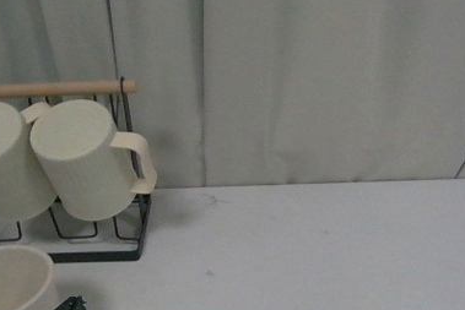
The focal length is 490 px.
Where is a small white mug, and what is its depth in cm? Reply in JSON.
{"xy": [79, 146], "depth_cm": 42.5}
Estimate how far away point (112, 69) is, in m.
0.531
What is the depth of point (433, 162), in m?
0.638
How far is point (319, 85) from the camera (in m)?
0.560
